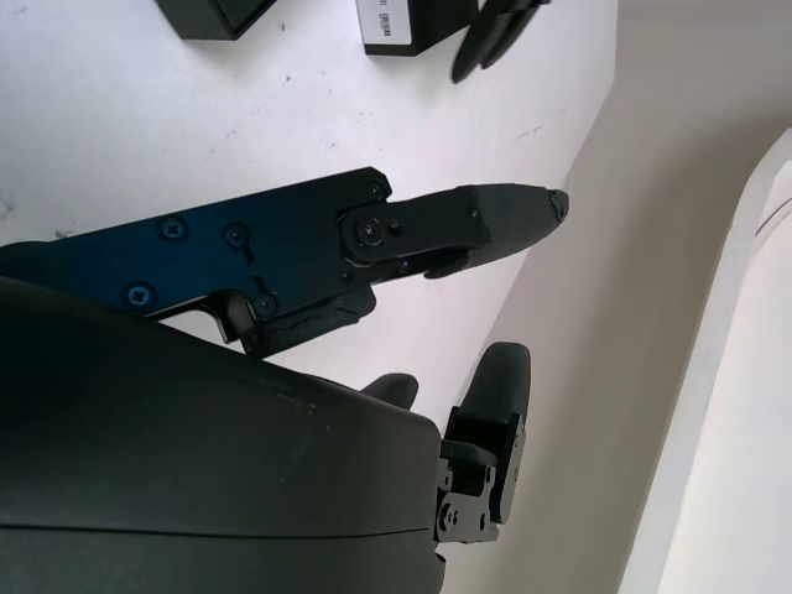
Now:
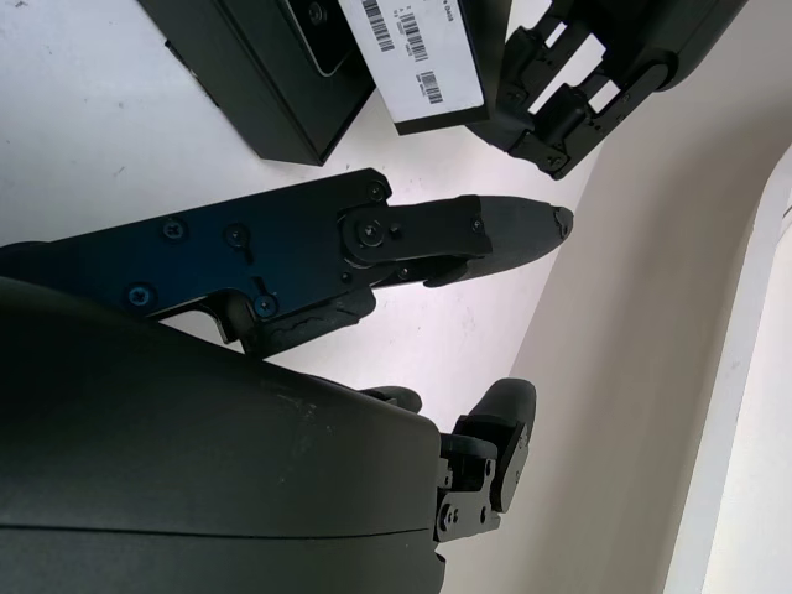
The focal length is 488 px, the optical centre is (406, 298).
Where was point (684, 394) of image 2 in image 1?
[656, 392]
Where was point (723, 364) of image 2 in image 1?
[692, 358]
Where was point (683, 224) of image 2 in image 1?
[663, 225]
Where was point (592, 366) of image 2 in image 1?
[565, 360]
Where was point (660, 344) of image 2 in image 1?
[634, 342]
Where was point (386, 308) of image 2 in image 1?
hidden
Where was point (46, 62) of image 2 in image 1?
out of view
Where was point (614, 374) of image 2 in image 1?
[587, 369]
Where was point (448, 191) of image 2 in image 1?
[405, 141]
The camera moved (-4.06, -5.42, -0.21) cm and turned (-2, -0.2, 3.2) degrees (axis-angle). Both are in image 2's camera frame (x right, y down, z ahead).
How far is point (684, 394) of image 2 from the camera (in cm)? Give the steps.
Same point in image 1: (656, 392)
Lens distortion: small
Corrected for the turn = (656, 392) rotated by (2, 0.2, -3.2) degrees = (661, 361)
Shift in y = 361 - 394 = -33 px
Pixels from centre = 361 - 298 = 63 px
Depth = (focal length × move down - pixels from centre × move ahead) / shift = (488 × (-5.42) - 63 × (-0.21)) / (-33) = (-2644.96 - (-13.23)) / (-33) = -2631.73 / (-33) = 79.7 cm
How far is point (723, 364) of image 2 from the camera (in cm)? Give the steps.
Same point in image 1: (692, 358)
Lens distortion: small
Corrected for the turn = (692, 358) rotated by (2, 0.2, -3.2) degrees = (696, 325)
Shift in y = 325 - 364 = -39 px
Pixels from centre = 325 - 298 = 27 px
Depth = (focal length × move down - pixels from centre × move ahead) / shift = (488 × (-5.42) - 27 × (-0.21)) / (-39) = (-2644.96 - (-5.67)) / (-39) = -2639.29 / (-39) = 67.7 cm
